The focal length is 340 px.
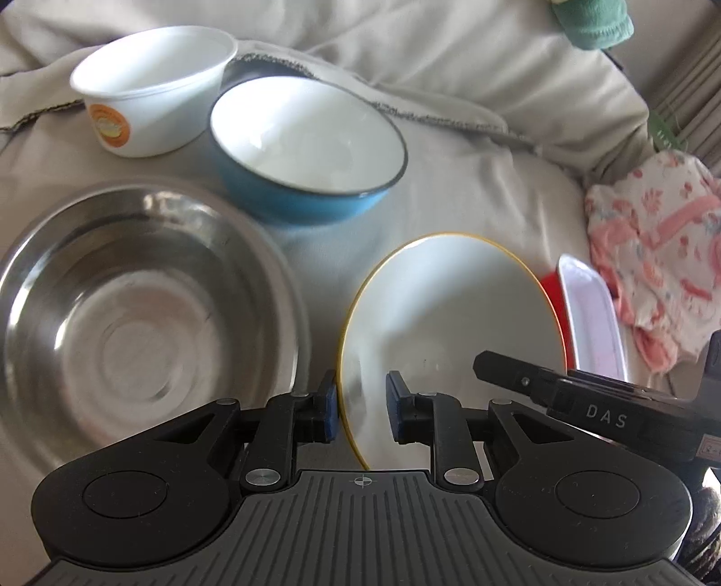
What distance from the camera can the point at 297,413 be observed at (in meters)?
0.093

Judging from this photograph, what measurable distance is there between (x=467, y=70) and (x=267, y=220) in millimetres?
414

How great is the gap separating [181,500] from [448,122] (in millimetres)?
464

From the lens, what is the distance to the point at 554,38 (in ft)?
1.152

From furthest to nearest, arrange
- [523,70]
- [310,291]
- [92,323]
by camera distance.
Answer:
[523,70]
[310,291]
[92,323]

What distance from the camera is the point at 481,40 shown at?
363mm

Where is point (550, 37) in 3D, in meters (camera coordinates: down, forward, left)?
(-0.415, 0.350, -0.302)

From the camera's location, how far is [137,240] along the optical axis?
169 millimetres

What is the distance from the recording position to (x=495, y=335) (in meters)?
0.171

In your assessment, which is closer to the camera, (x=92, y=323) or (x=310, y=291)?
(x=92, y=323)

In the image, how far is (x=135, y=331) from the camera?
6.37 inches

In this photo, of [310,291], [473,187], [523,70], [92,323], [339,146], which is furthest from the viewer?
[523,70]

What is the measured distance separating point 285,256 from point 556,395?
186mm

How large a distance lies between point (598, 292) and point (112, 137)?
0.513 m

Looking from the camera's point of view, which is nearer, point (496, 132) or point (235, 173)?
point (235, 173)

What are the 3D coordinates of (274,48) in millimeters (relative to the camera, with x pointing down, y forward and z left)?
(-317, 333, 111)

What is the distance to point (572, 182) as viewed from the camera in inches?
21.72

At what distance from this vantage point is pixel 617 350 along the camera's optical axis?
299mm

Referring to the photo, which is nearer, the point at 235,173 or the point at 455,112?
the point at 235,173

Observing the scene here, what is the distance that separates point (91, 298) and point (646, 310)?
2.117 feet

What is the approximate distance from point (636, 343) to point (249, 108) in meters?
0.575

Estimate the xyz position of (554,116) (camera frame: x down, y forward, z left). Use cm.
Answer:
(-33.7, 48.2, -35.9)

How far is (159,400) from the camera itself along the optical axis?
0.153 m
